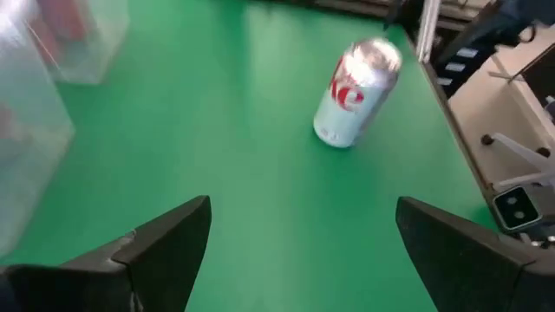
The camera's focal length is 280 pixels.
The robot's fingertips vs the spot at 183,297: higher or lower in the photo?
higher

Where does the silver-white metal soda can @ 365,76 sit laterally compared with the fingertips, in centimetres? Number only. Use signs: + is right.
7.8

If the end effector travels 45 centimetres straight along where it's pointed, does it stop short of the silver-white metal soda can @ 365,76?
no

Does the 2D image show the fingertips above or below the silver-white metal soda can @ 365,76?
below

